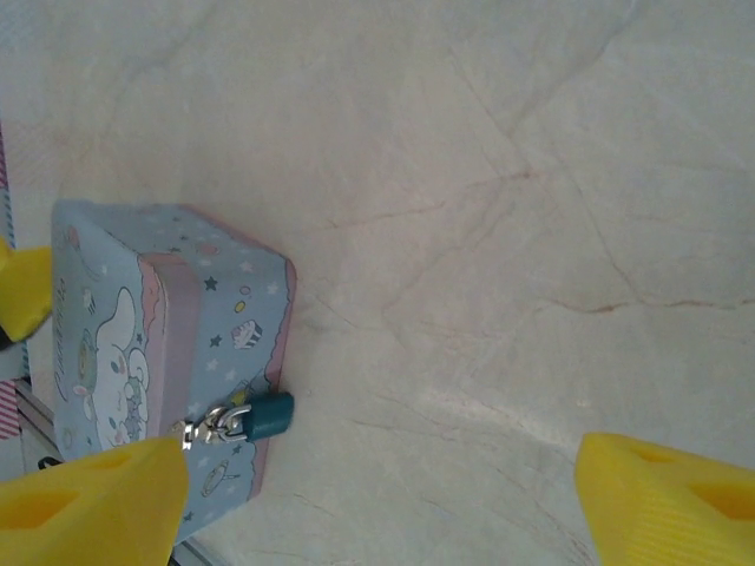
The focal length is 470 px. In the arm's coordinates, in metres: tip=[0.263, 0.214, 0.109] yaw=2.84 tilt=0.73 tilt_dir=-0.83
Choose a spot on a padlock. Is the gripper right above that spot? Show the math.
Padlock: at (266, 415)
Where the gripper would land: (542, 354)
Error right in the picture ≈ -0.140 m
Error up in the picture ≈ -0.053 m
Picture right, in the arm's axes = (cos(yaw), sin(yaw)) = (cos(2.84), sin(2.84)) = (-0.955, 0.297)
Picture up, in the arm's axes = (-sin(yaw), cos(yaw)) = (-0.297, -0.955)
Move = error right · picture right + error up · picture up = -0.140 · (-0.955, 0.297) + (-0.053) · (-0.297, -0.955) = (0.149, 0.009) m
New position = tip + move = (0.263, 0.214) + (0.149, 0.009) = (0.412, 0.223) m
Distance to move = √(0.149² + 0.009²) = 0.149 m
Lined up (within 0.02 m)? 0.149 ≥ 0.02, so no
